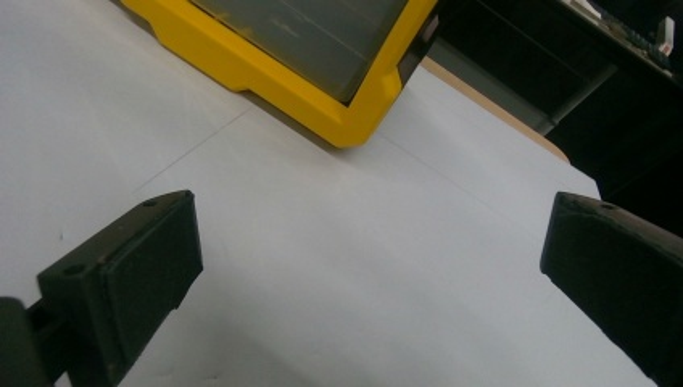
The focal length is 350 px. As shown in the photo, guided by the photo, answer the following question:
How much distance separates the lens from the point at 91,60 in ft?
0.546

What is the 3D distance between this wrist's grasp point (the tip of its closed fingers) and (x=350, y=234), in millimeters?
59

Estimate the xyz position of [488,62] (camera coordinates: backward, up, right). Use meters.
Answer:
(-1.297, 0.487, 0.551)

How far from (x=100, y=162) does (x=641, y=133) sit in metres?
1.527

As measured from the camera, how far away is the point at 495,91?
4.326 feet

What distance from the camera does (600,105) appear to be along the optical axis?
118.5 centimetres

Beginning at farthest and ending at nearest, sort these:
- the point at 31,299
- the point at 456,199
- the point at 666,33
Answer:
1. the point at 666,33
2. the point at 456,199
3. the point at 31,299

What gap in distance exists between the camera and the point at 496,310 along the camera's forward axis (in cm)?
18.0

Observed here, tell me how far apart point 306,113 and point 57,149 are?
10.7 centimetres

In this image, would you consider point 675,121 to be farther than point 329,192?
Yes

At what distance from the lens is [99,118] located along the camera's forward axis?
148 millimetres

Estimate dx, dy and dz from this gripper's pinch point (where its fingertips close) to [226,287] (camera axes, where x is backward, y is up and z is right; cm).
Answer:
(-1.5, -2.8, -5.1)

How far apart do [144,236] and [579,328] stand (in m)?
0.229

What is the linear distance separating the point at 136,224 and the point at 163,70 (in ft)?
0.479

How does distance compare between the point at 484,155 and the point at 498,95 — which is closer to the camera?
the point at 484,155

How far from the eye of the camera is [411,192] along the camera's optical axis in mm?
210

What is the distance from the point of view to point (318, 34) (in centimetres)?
17.0

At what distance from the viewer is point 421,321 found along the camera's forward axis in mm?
155

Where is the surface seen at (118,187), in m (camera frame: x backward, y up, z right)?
(-0.133, 0.002, -0.085)

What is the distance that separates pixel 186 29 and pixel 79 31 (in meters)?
0.051

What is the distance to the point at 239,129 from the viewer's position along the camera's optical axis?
18.0 centimetres

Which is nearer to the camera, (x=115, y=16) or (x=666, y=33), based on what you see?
(x=115, y=16)

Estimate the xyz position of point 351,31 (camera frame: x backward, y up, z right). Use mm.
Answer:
(-163, 75, 5)

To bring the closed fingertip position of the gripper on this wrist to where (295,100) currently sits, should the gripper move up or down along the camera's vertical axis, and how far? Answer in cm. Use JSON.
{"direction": "up", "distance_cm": 5.4}

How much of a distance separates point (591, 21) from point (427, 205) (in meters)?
1.002

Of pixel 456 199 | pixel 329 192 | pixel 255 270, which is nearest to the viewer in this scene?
pixel 255 270

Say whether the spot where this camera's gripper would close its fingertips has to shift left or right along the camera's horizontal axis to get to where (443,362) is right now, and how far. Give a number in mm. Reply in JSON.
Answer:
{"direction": "right", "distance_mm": 35}
